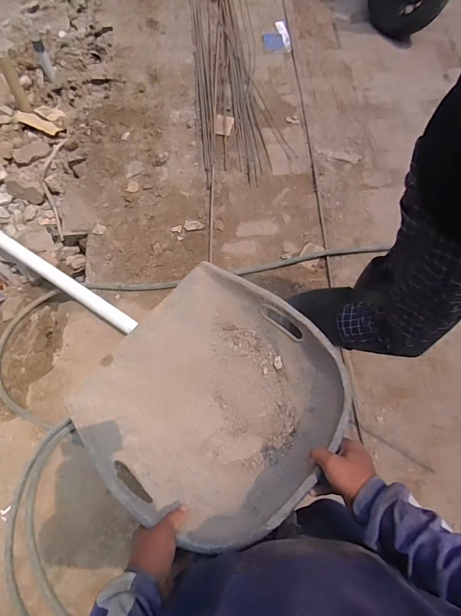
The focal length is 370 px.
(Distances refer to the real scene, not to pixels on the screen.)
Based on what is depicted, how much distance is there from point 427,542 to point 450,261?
438 mm

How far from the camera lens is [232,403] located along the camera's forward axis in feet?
2.232

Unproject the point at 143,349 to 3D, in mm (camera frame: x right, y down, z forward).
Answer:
(-162, 76, 698)

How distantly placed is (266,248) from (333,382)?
114.1cm

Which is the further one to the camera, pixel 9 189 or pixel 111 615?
pixel 9 189

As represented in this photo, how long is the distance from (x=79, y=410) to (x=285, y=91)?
2.011 m

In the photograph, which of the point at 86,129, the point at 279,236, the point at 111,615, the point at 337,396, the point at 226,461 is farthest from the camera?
the point at 86,129

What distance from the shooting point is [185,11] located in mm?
2262

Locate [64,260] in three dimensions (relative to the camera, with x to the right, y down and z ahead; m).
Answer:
(-0.781, -0.226, 1.767)

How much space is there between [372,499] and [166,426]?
35.7cm

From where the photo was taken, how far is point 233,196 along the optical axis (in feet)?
5.757

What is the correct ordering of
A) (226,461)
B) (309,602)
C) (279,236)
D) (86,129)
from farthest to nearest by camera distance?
(86,129)
(279,236)
(226,461)
(309,602)

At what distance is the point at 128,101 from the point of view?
1963 millimetres

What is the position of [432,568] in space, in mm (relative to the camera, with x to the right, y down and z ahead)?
(206, 265, 382)

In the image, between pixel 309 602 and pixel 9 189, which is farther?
pixel 9 189

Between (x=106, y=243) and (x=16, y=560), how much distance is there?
3.900 feet

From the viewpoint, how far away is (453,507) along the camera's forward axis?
4.214ft

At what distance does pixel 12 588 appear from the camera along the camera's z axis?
3.813 feet

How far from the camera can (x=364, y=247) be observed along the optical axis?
1661mm

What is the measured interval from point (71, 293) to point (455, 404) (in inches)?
61.17

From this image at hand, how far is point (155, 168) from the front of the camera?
5.925 feet

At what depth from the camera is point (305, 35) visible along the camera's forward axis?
7.263 ft
